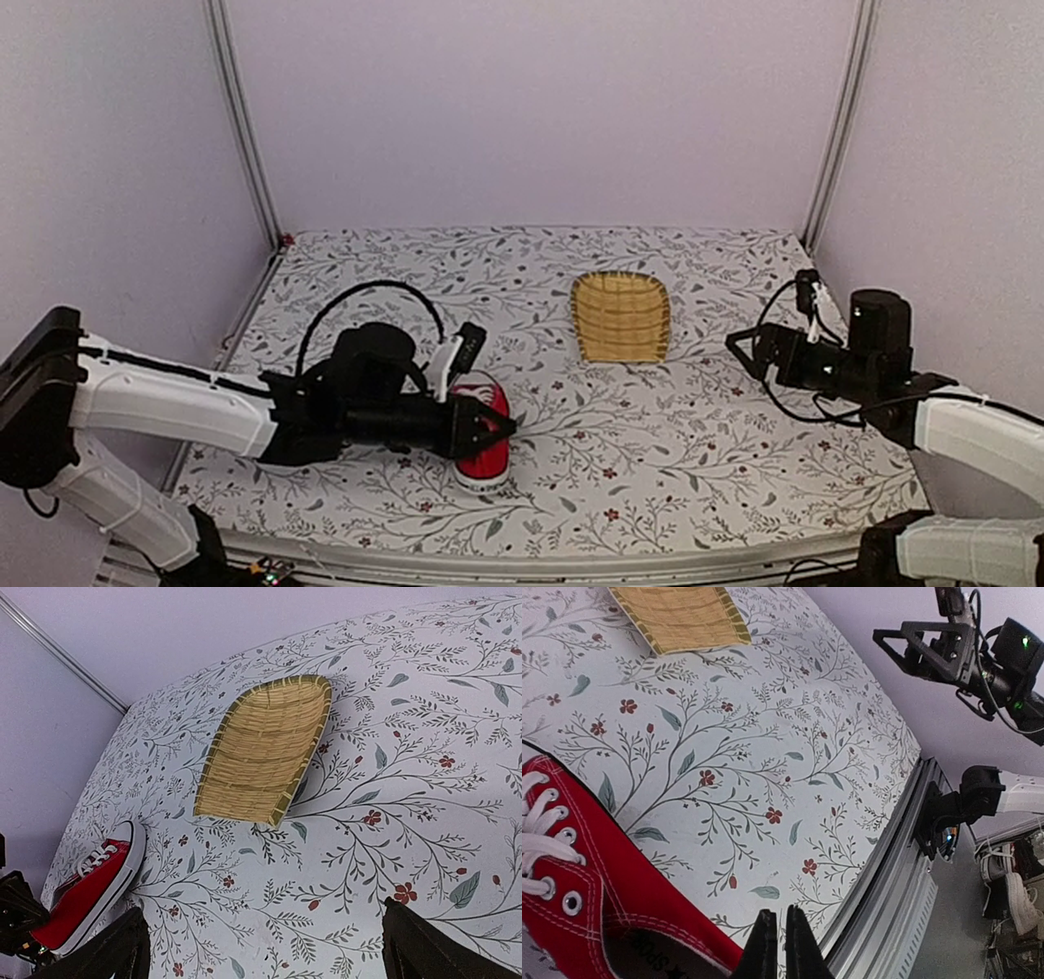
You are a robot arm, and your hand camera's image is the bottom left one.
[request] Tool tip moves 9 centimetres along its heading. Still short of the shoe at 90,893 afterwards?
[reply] yes
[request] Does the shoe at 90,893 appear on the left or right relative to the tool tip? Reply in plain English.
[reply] To line up with the shoe at 90,893, the gripper must shift left.
